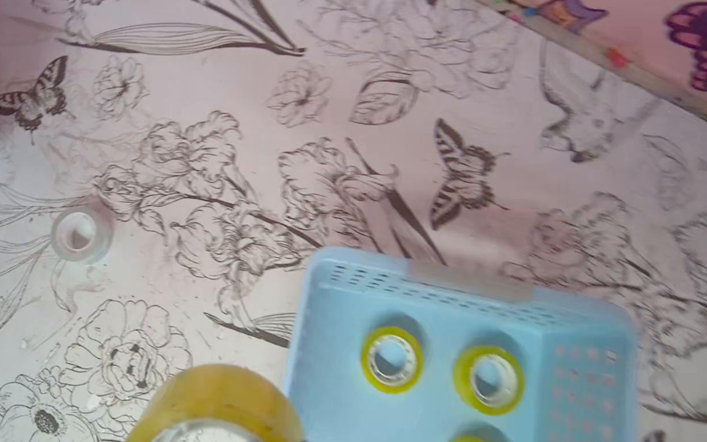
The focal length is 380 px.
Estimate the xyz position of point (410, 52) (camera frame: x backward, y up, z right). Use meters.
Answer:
(-0.397, 0.148, 0.049)

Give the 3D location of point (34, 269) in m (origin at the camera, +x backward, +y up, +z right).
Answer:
(-0.300, -0.040, -0.287)

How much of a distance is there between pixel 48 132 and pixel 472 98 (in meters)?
0.403

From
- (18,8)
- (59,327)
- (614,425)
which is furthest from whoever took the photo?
(18,8)

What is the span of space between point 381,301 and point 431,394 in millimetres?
81

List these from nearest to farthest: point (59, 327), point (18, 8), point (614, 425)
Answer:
point (614, 425)
point (59, 327)
point (18, 8)

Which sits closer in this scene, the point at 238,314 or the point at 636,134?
the point at 238,314

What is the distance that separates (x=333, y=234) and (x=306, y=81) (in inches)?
5.57

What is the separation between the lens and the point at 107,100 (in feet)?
1.137

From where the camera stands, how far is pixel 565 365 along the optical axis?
0.316 metres

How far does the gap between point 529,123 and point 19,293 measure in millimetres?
483

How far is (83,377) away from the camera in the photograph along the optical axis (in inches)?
11.21

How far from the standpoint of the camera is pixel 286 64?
378mm

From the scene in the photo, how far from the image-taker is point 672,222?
1.267ft

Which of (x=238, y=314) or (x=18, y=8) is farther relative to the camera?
(x=18, y=8)

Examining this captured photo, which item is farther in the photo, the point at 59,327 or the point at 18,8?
the point at 18,8

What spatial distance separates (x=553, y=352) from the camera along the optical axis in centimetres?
33.0

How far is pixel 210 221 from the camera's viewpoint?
33.2cm

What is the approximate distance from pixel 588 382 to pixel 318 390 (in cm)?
19.1

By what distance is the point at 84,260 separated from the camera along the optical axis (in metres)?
0.295

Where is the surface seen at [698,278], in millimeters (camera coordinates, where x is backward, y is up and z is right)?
(-376, -48, 282)

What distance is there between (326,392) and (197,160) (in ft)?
0.738

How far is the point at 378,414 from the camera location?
0.313 meters
